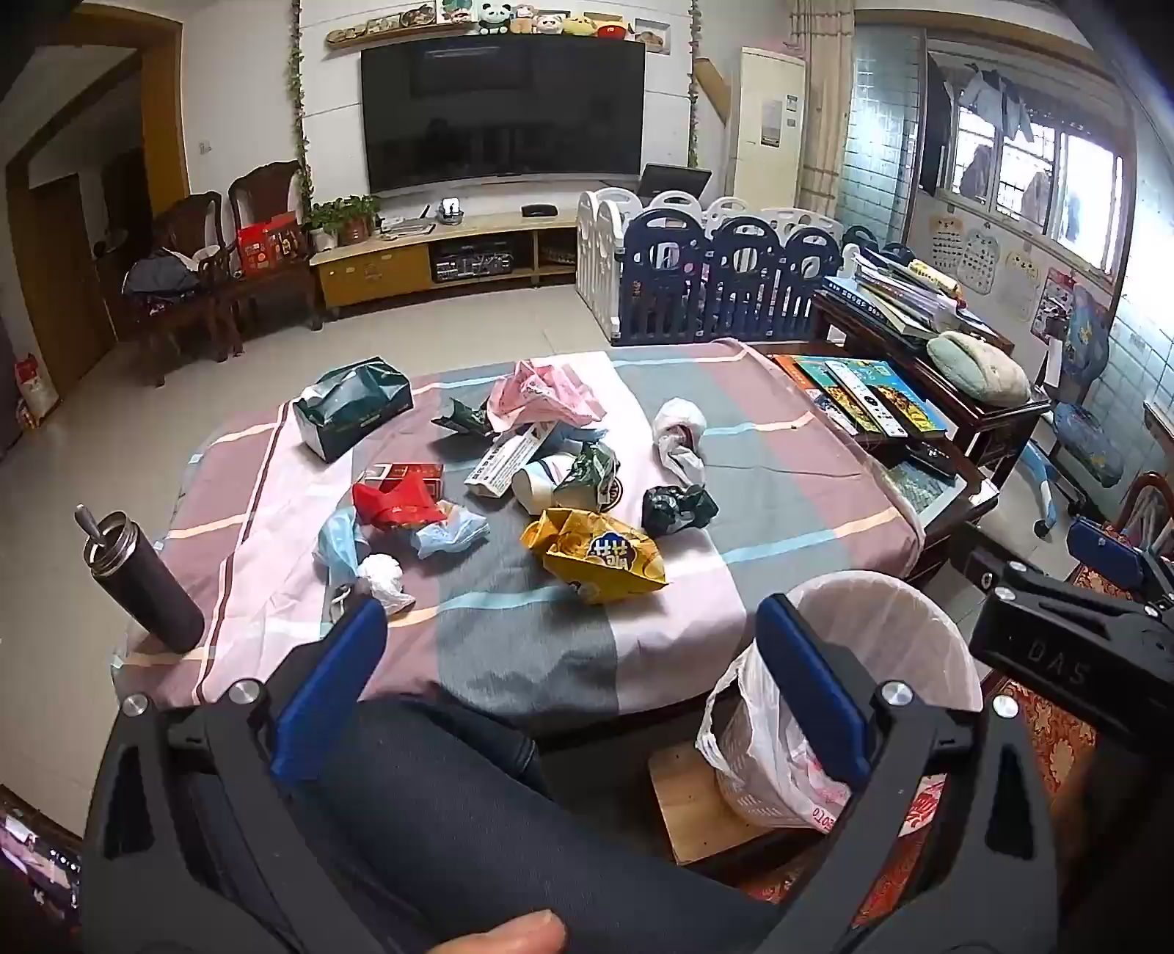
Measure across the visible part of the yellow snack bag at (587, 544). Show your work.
Physical size ≈ 11.7 cm
Endpoints: (545, 510), (646, 593)
Apparent size = sqrt((646 - 545)^2 + (593 - 510)^2) = 131 px
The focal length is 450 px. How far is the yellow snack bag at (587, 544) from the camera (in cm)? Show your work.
Distance from the camera = focal length * physical size / apparent size = 450 * 11.7 / 131 = 40.2 cm
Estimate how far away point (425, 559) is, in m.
0.44
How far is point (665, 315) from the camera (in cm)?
178.3
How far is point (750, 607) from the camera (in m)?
0.39
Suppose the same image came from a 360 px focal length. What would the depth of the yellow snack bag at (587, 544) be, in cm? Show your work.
Distance from the camera = focal length * physical size / apparent size = 360 * 11.7 / 131 = 32.2 cm
